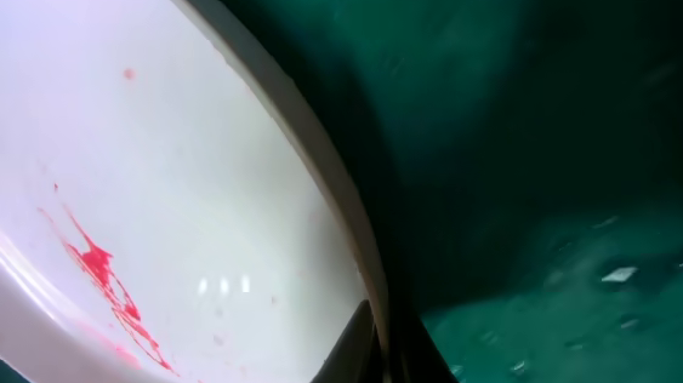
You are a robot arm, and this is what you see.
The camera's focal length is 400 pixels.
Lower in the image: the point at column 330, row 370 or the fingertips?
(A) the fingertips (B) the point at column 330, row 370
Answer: (B) the point at column 330, row 370
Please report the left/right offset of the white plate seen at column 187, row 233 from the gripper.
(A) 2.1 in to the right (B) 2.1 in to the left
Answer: (B) 2.1 in to the left
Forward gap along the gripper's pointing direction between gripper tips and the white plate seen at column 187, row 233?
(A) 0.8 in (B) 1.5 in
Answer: (A) 0.8 in
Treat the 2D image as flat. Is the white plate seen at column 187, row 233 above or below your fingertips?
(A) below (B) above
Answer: (B) above
